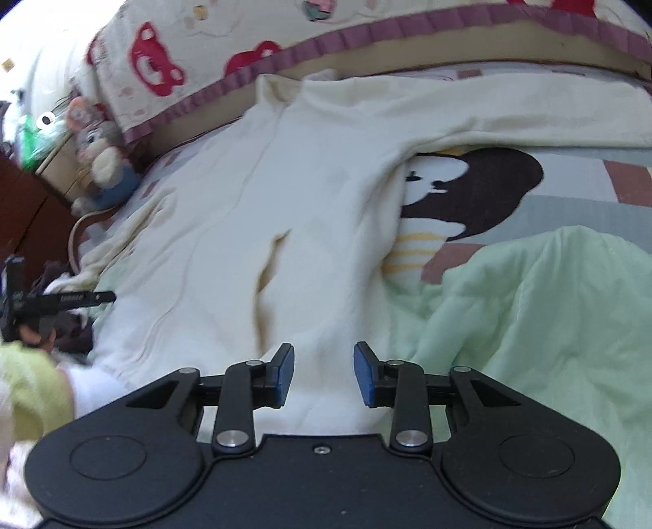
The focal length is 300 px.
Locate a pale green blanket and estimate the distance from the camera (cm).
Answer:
(530,318), 14.1 cm

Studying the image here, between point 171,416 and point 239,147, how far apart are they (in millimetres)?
602

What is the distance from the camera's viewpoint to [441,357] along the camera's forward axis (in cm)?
16.2

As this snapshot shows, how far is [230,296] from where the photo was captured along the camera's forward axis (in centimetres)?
30.9

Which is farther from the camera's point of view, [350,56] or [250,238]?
[350,56]

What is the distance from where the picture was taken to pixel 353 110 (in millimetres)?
406

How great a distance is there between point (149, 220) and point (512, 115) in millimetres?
699

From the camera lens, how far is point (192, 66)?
0.592 m

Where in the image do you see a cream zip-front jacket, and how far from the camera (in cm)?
[310, 212], 33.5 cm

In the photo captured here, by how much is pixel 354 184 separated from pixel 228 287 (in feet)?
0.582

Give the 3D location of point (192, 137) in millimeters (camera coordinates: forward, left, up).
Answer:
(854, 425, 483)

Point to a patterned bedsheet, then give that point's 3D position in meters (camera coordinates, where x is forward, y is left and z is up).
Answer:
[481, 191], at (0.269, -0.160, 0.094)

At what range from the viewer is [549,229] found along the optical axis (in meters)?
0.216

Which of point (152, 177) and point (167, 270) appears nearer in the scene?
point (167, 270)

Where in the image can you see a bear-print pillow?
(245, 53)

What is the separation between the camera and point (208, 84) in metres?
0.642

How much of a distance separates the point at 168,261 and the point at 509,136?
19.35 inches

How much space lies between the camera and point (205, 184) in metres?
0.540

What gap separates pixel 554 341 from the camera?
139mm

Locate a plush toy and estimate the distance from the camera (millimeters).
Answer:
(102, 163), 709 millimeters

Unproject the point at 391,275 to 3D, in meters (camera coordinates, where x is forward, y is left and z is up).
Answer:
(0.264, -0.060, 0.008)

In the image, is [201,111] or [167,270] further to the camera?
[201,111]
